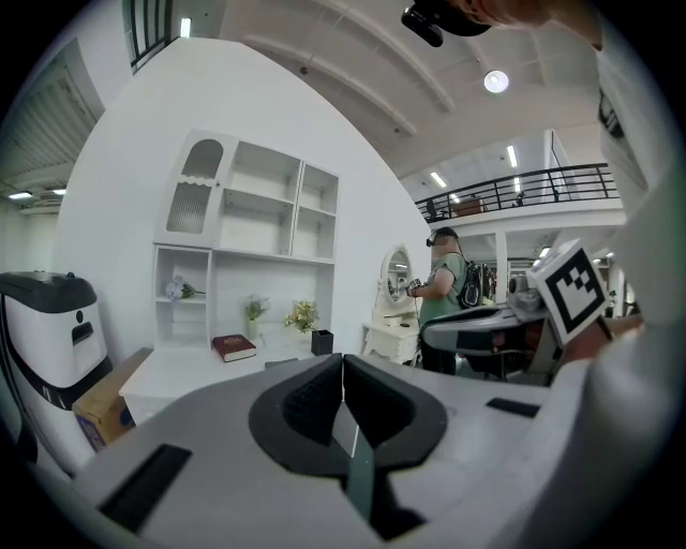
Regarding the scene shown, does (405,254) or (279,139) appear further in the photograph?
(405,254)

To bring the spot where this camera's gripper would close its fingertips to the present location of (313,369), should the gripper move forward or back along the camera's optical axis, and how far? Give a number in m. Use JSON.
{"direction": "back", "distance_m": 0.028}

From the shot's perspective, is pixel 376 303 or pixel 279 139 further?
pixel 376 303

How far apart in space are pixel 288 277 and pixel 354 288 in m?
0.606

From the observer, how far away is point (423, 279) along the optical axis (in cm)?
222.2

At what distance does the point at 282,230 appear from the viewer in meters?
1.026

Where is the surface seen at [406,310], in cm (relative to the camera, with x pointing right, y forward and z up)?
(75.4, 179.6, -42.4)

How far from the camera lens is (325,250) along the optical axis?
112.5 cm

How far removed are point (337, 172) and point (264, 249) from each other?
0.956m

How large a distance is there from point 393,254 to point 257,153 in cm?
155.5

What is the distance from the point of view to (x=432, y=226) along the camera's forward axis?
437.1 centimetres

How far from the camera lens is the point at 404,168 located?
4.713 metres

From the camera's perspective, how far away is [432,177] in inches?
173.22

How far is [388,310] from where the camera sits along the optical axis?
1.659 meters

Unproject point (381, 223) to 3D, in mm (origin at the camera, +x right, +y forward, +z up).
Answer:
(417, 1672, 547)

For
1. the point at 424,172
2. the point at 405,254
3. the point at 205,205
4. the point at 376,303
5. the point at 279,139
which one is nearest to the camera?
the point at 205,205

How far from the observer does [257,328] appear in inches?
38.70

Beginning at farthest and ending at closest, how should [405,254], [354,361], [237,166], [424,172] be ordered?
[424,172], [405,254], [237,166], [354,361]

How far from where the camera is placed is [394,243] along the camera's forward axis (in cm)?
181.5

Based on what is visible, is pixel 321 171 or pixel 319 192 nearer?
pixel 321 171

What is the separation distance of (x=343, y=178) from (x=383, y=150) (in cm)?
517.9

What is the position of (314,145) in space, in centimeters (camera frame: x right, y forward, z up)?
(-24.3, 119.2, 113.5)

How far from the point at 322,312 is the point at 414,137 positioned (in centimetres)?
635.9

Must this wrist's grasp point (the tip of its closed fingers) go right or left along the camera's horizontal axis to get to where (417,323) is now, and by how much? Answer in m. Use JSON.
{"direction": "right", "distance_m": 0.751}

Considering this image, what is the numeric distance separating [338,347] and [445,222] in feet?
14.775

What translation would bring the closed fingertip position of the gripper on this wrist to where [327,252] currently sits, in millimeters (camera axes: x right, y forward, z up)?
(-110, 989, 203)

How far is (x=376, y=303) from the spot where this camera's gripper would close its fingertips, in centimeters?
157.0
